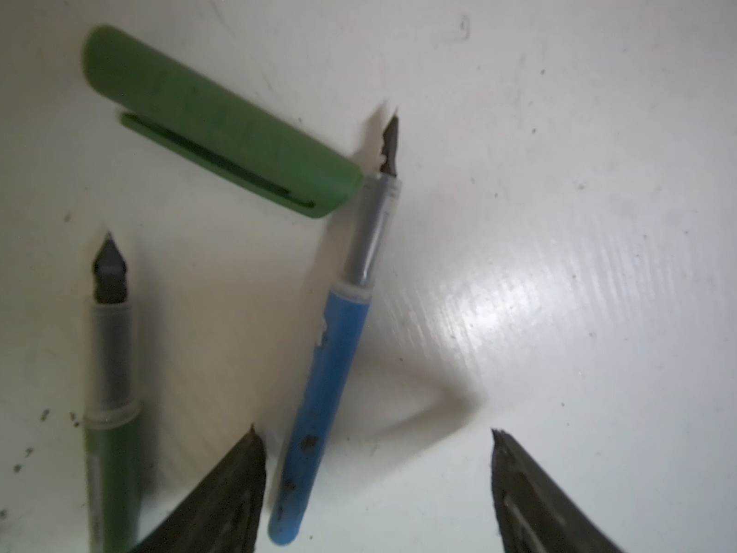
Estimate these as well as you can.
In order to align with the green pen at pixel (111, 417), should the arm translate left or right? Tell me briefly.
Left, no doubt.

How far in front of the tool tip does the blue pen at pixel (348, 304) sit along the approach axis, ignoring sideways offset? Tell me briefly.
Close to 0.8cm.

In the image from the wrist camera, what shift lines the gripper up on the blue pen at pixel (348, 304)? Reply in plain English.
Needs 0.7cm left and 4.5cm up to point at the blue pen at pixel (348, 304).

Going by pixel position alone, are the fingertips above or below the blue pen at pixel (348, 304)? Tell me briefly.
The fingertips appear below the blue pen at pixel (348, 304) in the picture.

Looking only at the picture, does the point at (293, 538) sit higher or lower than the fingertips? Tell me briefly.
The point at (293, 538) is lower in the picture.

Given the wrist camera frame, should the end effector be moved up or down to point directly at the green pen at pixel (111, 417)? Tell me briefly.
Nudge it up.

